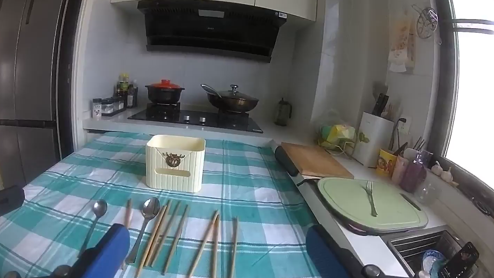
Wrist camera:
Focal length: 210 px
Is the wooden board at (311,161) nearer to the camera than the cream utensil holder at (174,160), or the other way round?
the cream utensil holder
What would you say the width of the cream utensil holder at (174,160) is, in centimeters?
15.7 centimeters
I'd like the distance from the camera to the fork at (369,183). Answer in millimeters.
567 millimeters
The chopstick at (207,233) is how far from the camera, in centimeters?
44.1 centimeters
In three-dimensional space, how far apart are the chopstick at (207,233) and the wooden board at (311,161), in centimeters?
49.3 centimeters
